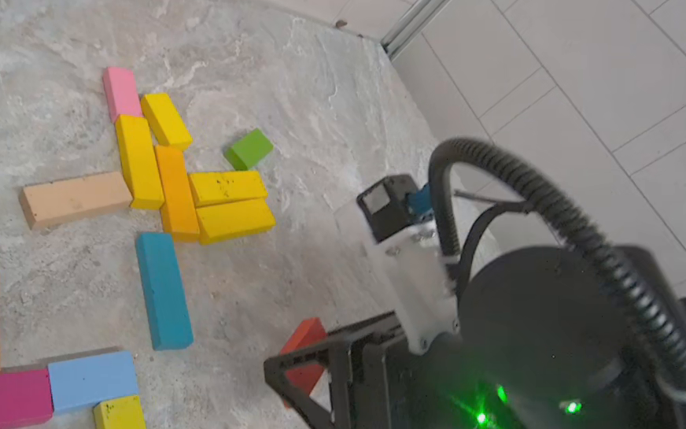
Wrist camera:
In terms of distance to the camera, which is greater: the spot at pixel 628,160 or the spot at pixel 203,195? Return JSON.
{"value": "spot at pixel 628,160"}
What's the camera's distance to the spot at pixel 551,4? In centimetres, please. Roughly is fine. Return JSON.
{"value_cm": 87}
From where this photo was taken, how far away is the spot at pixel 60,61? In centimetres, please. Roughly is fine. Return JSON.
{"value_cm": 43}
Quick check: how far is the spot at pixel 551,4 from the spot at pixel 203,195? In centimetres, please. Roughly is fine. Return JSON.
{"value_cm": 66}
